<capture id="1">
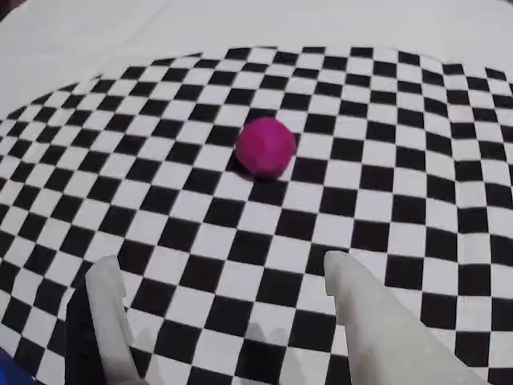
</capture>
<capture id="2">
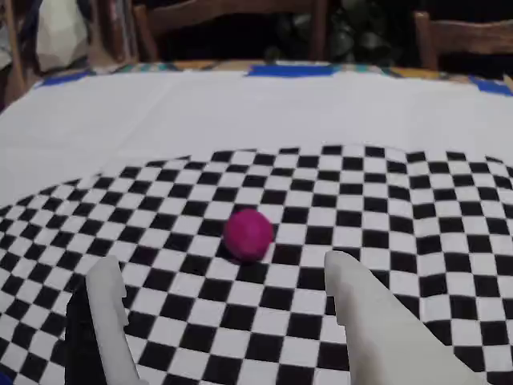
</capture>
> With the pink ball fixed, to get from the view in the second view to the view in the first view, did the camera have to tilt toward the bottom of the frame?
yes
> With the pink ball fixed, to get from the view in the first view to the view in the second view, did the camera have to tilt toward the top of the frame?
yes
